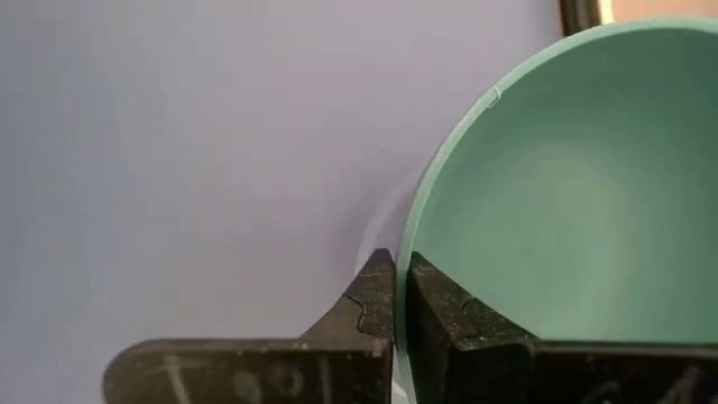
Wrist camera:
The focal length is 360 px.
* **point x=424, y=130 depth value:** 276 mm
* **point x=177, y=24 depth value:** 254 mm
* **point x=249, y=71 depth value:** 260 mm
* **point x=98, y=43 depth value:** 246 mm
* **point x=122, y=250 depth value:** 242 mm
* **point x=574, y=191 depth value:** 135 mm
